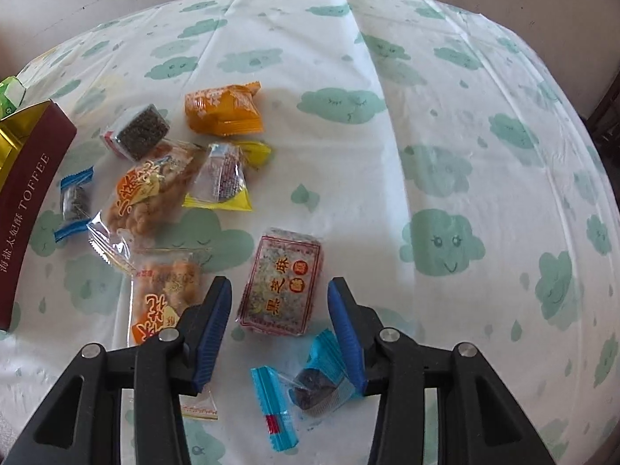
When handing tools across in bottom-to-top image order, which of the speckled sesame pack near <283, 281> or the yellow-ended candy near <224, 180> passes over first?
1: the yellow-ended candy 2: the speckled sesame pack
2
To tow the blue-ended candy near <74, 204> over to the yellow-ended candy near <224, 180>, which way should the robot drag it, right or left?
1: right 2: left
1
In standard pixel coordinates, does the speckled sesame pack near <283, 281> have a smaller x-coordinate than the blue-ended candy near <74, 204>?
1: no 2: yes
1
